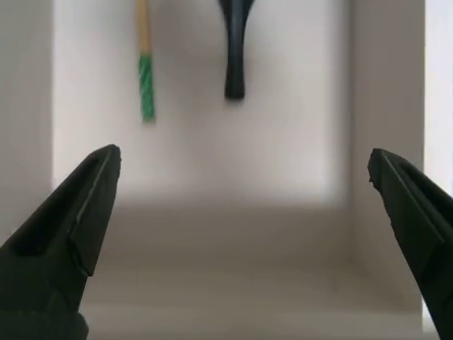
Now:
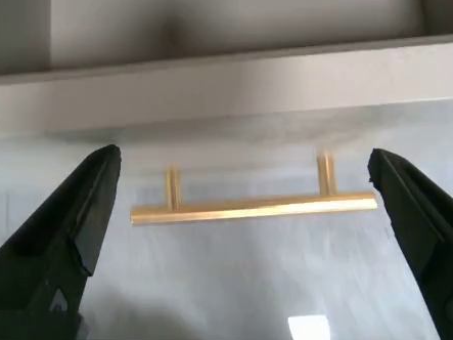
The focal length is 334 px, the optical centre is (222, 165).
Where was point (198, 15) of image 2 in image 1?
out of view
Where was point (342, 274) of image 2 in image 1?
[262, 160]
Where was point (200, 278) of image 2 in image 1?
[158, 157]
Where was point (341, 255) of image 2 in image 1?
[263, 146]
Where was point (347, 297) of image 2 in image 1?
[264, 176]
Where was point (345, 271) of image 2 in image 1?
[264, 158]
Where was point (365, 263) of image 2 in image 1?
[280, 153]
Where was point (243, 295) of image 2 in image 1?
[189, 171]
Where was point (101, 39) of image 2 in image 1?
out of view
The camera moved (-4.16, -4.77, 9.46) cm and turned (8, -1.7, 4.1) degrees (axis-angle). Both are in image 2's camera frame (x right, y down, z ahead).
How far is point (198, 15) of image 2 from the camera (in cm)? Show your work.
Same point in image 1: out of view, so can't triangulate
Depth ~ 27.9 cm
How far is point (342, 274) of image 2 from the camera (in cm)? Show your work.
Same point in image 1: (262, 160)
Lens distortion: small
With the camera's turn undone = (262, 160) rotated by (-8, 1.7, -4.1) degrees = (274, 204)
Shift in y = 204 - 274 = -70 px
Pixels from centre = 204 - 165 = 39 px
Depth = (focal length * move down - pixels from centre * move ahead) / shift = (334 * (-4.77) - 39 * 9.46) / (-70) = (-1593.18 - 368.94) / (-70) = -1962.12 / (-70) = 28.0 cm
